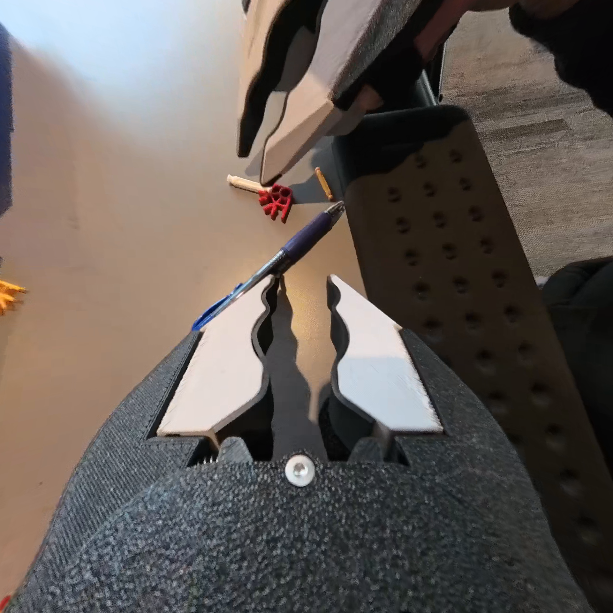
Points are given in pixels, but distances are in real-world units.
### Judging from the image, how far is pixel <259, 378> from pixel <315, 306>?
About 9.9cm.

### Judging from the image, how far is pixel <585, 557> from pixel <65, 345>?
About 30.7cm.

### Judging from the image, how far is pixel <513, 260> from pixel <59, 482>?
About 29.9cm.

